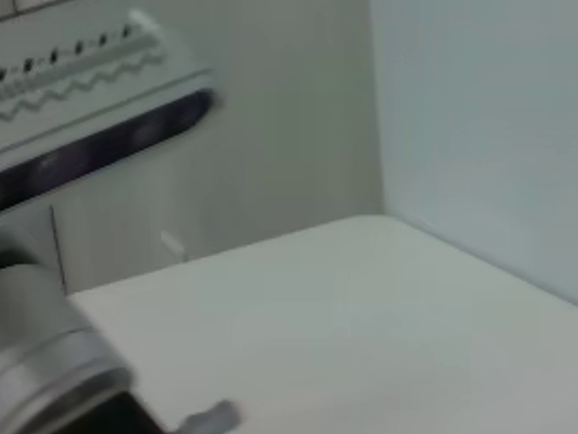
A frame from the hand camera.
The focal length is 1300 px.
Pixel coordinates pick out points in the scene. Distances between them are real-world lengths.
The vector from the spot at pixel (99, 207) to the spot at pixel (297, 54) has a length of 69 cm.
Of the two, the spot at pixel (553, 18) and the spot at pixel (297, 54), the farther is the spot at pixel (297, 54).
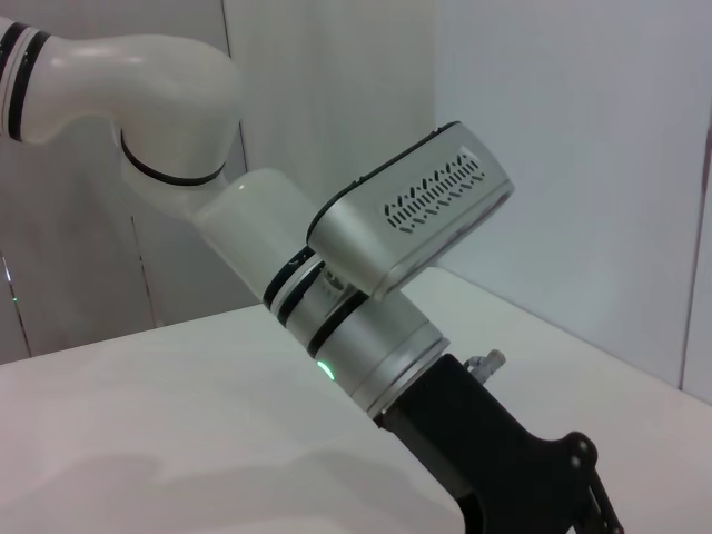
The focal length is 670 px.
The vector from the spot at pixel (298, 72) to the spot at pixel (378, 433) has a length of 121 cm.
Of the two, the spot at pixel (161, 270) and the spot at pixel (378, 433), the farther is the spot at pixel (161, 270).
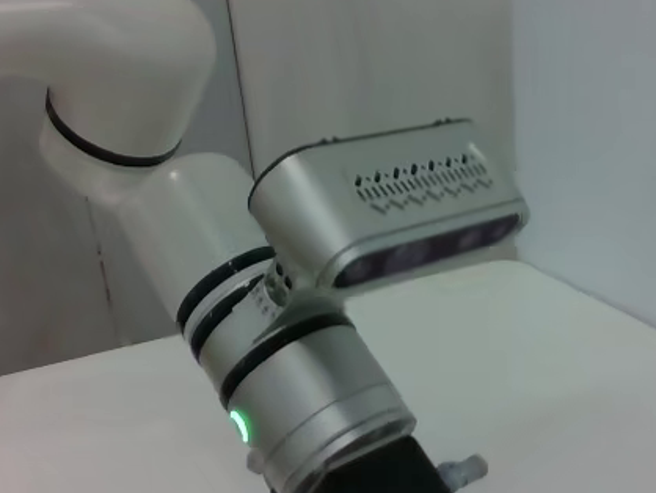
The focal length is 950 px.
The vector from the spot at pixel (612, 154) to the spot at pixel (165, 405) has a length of 38 cm.
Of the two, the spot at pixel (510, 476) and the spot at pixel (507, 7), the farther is the spot at pixel (507, 7).
